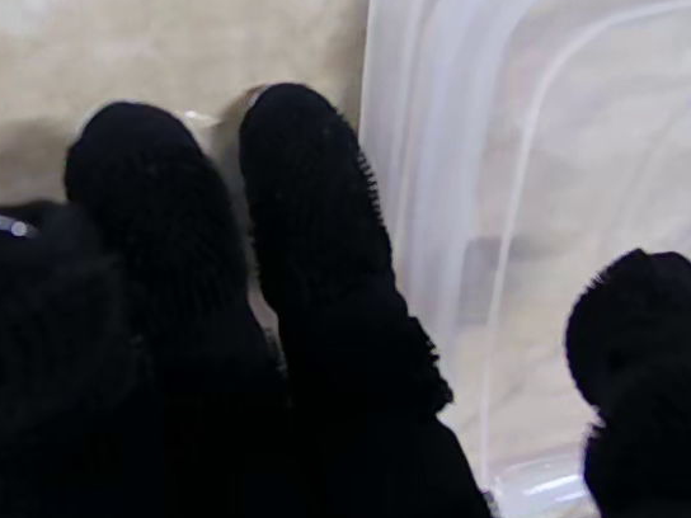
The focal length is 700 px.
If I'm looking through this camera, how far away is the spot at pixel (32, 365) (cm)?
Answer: 6.7 cm
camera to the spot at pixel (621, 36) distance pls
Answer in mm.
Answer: 124 mm
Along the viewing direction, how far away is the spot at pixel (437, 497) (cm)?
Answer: 9.4 cm
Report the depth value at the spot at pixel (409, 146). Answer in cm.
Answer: 11.9 cm
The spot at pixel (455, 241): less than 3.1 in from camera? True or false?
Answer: false
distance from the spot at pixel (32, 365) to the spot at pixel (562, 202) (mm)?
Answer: 105 mm
